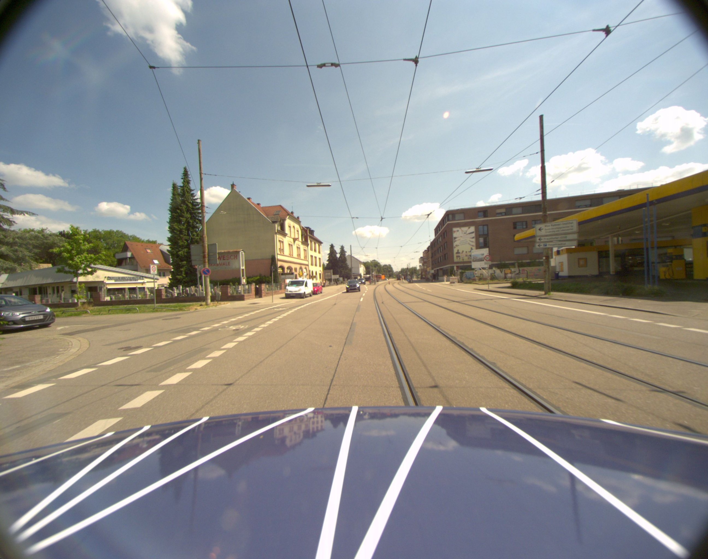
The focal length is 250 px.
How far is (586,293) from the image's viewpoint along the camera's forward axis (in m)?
15.0

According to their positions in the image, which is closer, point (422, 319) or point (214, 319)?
point (422, 319)

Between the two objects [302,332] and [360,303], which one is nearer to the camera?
[302,332]

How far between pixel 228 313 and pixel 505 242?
61568 mm

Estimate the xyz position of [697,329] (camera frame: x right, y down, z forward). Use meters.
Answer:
(9.16, 1.26, 6.65)

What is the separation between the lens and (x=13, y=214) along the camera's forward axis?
46.7 metres

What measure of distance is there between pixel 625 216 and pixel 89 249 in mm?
37731

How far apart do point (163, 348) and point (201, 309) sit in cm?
1120

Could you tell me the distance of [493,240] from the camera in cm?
5844

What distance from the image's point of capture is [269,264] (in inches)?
1462

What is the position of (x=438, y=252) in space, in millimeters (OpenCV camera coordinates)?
(26748, -9639, 79951)

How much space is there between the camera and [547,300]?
14.1 m

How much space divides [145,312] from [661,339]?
75.6 ft

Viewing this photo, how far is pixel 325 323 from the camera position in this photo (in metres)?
9.64

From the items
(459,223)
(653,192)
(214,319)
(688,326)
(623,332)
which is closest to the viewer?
(623,332)

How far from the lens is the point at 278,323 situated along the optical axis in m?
10.2

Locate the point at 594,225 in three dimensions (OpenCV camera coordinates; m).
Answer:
(18.54, -4.43, 19.28)

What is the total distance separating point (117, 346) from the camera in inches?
289

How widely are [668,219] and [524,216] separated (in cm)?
4307

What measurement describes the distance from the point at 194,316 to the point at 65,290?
25.9 metres

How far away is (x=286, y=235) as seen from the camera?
1615 inches

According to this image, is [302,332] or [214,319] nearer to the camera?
[302,332]

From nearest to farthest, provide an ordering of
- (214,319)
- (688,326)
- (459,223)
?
(688,326) < (214,319) < (459,223)
